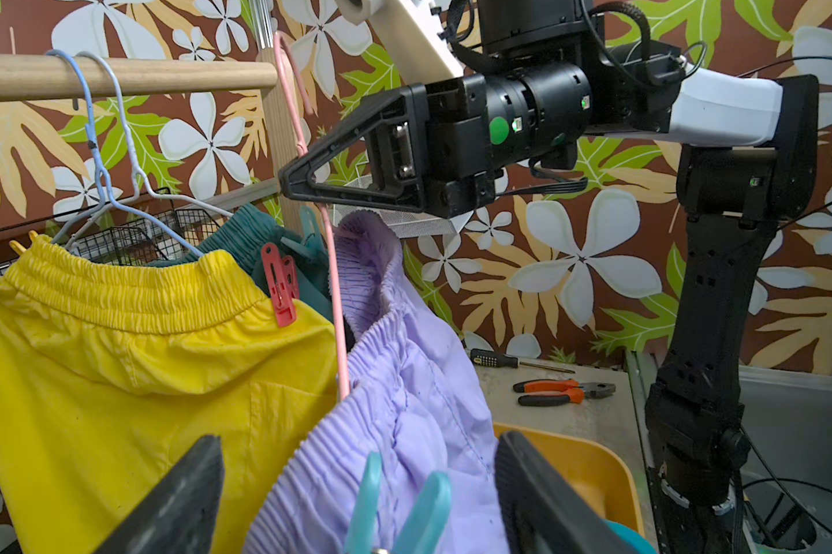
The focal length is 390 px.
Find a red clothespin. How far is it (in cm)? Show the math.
Position in the image: (278, 267)
Endpoints: (274, 244), (291, 322)
Apparent span = sqrt((291 - 274)^2 + (322 - 244)^2) = 80 px
Physical span: about 5.2 cm
Distance from the camera = focal length * physical span / apparent span = 390 * 5.2 / 80 = 25.4 cm
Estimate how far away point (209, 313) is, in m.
0.272
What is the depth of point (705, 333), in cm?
42.3
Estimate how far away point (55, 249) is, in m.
0.319
